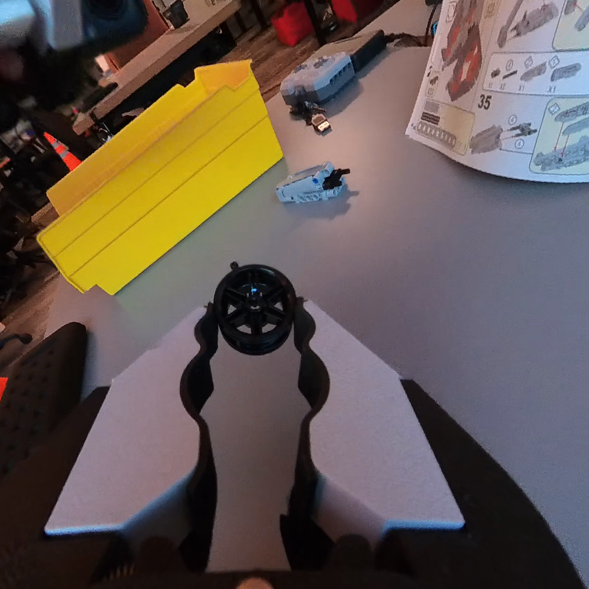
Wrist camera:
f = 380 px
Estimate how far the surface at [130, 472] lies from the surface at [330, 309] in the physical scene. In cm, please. 20.1 cm
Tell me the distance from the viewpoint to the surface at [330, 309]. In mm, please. 258 mm
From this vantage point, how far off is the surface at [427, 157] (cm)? 33.1 cm
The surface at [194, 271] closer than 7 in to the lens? No
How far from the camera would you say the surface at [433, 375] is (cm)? 19.2 cm
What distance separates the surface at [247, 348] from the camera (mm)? 138 mm
